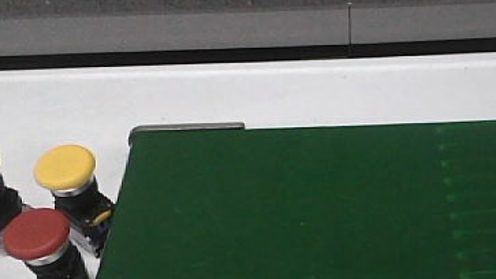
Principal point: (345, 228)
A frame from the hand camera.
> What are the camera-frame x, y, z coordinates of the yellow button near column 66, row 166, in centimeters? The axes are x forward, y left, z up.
(43.2, 17.9, 4.0)
